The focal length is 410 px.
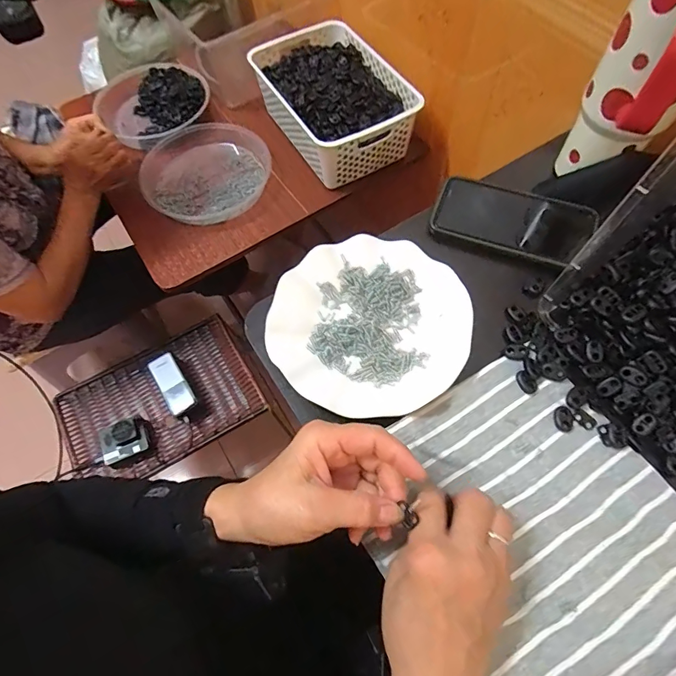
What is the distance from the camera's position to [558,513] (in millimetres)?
325

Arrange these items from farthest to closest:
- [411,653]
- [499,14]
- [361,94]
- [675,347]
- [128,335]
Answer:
[128,335]
[361,94]
[499,14]
[675,347]
[411,653]

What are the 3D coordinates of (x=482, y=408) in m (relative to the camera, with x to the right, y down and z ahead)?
(0.127, 0.062, 0.367)

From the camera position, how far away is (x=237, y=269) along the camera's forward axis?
1.04 meters

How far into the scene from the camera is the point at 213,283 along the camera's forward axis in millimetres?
1018

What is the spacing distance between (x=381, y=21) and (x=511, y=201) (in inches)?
27.15

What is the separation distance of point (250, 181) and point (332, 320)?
0.49m

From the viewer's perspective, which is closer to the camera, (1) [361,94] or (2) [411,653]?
(2) [411,653]

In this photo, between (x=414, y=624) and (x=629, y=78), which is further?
(x=629, y=78)

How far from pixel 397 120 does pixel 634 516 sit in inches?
25.12

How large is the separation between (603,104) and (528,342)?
0.23 metres

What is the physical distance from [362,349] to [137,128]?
0.81 m

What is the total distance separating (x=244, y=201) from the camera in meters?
0.75

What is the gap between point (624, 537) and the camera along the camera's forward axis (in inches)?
12.52

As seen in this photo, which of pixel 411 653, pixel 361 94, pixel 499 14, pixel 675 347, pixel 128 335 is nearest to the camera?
pixel 411 653

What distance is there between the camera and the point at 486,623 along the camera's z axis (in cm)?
24.7

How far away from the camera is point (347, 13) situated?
0.98m

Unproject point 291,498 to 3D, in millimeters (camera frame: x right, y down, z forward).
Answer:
(-30, 101, 262)

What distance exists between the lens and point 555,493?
13.05 inches

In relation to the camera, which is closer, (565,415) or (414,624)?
(414,624)

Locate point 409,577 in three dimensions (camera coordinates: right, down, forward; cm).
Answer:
(4.4, 14.9, 25.8)

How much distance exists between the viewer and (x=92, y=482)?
36.0 centimetres

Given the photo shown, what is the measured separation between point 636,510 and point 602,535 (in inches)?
1.40
